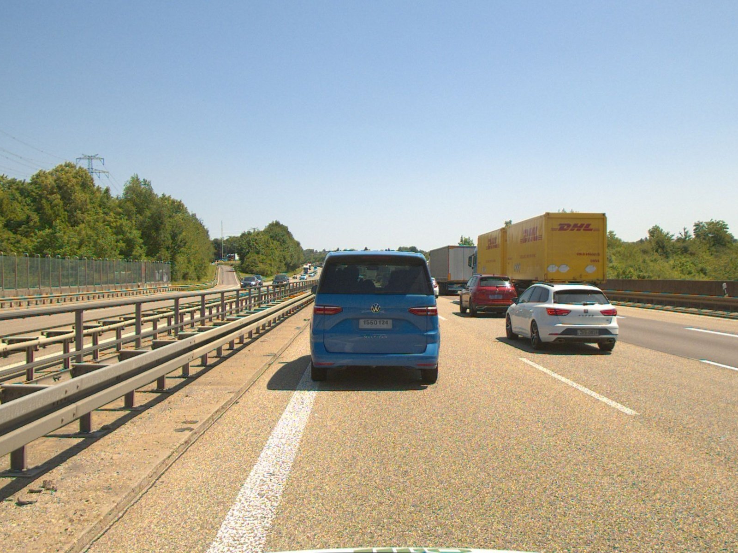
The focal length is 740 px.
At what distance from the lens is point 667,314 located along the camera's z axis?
30.4 meters

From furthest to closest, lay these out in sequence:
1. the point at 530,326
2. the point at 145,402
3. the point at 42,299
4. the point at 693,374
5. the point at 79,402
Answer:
the point at 42,299, the point at 530,326, the point at 693,374, the point at 145,402, the point at 79,402

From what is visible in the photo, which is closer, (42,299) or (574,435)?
(574,435)

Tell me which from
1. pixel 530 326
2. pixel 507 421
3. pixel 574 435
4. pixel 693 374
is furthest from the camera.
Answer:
pixel 530 326

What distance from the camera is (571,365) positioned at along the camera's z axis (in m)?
13.3

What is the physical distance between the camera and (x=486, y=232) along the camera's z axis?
43120 millimetres

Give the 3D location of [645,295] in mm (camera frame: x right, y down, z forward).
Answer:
(14844, 948, 39891)

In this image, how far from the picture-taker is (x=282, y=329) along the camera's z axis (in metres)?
19.9

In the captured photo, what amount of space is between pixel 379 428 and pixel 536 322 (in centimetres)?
965

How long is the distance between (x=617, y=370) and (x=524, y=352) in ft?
9.98

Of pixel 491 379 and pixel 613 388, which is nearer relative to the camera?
pixel 613 388

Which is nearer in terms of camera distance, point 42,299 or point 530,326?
point 530,326

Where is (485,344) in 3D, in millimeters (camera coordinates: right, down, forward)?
(2671, 1483, 17003)

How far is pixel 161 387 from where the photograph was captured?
9.44 meters

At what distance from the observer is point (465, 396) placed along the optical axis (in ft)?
31.6

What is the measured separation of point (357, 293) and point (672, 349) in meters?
9.40

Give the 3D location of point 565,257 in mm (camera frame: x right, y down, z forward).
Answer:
(7999, -737, 30279)

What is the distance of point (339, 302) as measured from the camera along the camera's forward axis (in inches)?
406

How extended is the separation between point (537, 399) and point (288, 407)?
3.18 meters

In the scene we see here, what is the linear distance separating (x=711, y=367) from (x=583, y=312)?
9.75 feet

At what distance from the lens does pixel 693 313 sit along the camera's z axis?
3196 cm

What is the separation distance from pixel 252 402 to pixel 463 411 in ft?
8.43

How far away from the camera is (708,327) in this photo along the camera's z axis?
901 inches
